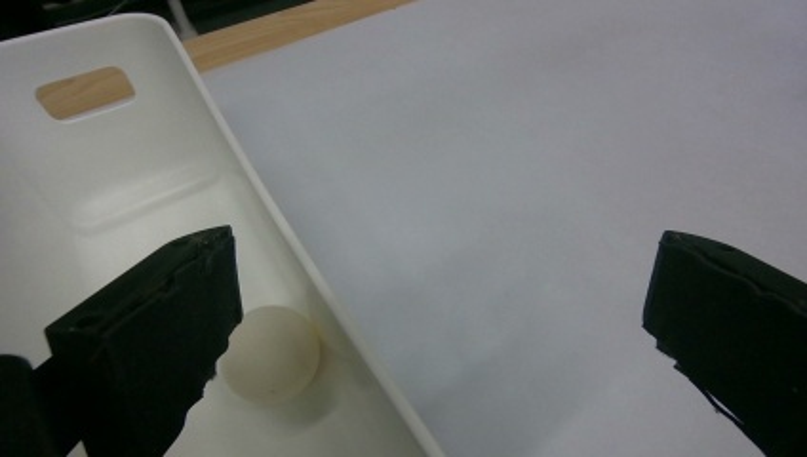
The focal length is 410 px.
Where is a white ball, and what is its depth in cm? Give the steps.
Location: (271, 358)
Endpoints: (250, 400), (294, 312)
Span in the image = √((294 − 250)² + (400 − 312)²) = 98 px
True span ≈ 3.9 cm
Distance from the camera = focal length × true span ÷ span in the image = 410 × 3.9 ÷ 98 = 16.3 cm
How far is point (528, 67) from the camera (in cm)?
34.4
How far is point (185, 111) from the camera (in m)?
0.237
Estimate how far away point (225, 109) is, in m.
0.307
